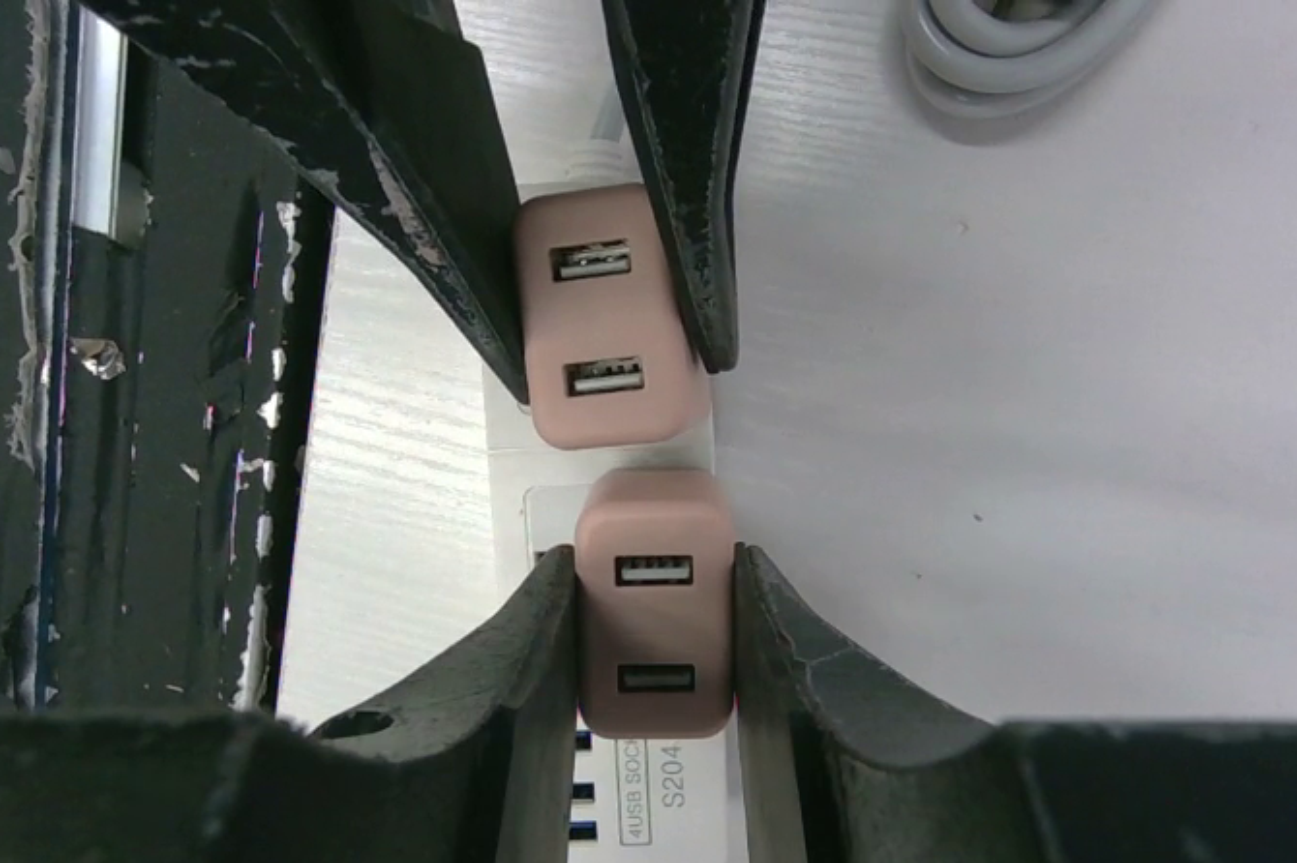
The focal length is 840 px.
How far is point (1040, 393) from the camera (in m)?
0.202
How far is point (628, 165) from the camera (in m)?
0.200
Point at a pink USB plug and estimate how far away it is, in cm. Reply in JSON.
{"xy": [616, 376], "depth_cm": 13.1}
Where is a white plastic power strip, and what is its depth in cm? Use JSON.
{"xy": [655, 803], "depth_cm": 19.5}
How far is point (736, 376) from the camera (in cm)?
20.7
